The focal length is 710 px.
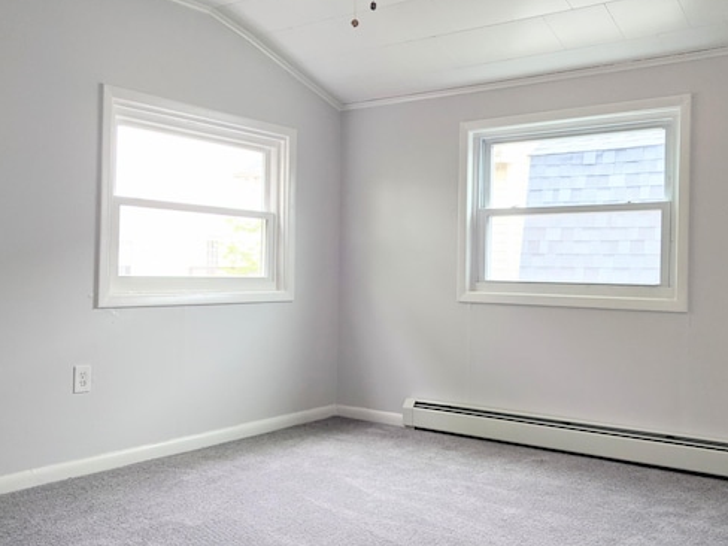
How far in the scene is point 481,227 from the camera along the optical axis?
4325 mm

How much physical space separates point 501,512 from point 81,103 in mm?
2640

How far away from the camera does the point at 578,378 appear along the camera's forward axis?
3.87m

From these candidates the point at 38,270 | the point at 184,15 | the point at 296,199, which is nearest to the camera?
the point at 38,270

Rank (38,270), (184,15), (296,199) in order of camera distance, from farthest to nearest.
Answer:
(296,199) > (184,15) > (38,270)

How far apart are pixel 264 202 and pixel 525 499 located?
2.39 m

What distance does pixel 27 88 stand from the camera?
318 centimetres

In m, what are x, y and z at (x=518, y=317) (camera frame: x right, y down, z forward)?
(0.90, 0.26, 4.09)

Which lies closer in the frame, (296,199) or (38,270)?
(38,270)

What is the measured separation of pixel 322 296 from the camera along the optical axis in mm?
4737

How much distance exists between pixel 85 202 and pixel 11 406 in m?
0.97

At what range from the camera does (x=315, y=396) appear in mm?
4689

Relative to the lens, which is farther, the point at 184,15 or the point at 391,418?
the point at 391,418

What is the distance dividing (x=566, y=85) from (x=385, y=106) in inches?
48.4

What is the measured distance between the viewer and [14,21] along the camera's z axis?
10.3 feet

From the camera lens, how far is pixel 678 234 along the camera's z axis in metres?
3.53

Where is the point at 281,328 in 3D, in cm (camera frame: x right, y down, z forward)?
(-51, 35, 443)

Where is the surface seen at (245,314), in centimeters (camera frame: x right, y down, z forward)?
(-70, 24, 421)

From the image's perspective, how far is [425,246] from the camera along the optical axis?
4.47 m

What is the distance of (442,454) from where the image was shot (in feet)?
12.5

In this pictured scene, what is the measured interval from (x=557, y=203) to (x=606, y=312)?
0.70 meters

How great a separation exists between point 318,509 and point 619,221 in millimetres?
2219

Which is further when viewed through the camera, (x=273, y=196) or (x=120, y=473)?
(x=273, y=196)
